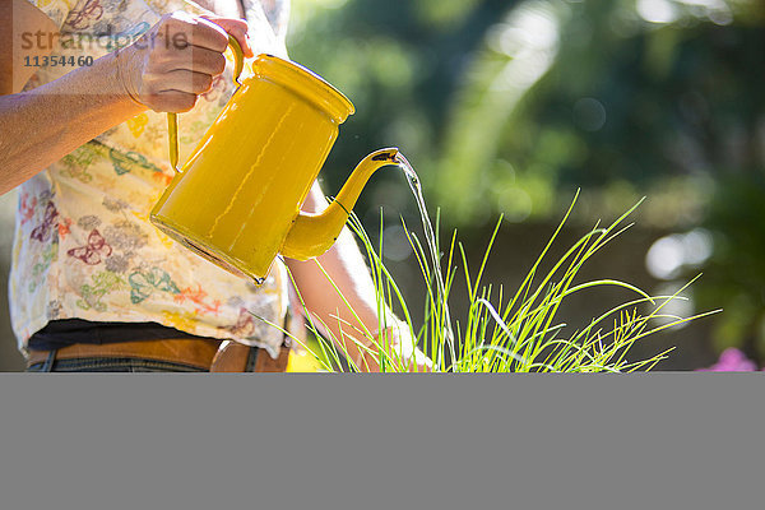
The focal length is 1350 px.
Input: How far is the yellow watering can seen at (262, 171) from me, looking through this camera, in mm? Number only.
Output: 1310
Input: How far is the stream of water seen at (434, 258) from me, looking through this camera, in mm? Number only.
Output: 1453
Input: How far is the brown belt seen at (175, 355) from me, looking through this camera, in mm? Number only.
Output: 1619
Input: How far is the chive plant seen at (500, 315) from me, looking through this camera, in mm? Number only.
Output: 1509
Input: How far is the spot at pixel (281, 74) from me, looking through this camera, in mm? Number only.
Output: 1311
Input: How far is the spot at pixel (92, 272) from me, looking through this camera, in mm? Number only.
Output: 1592
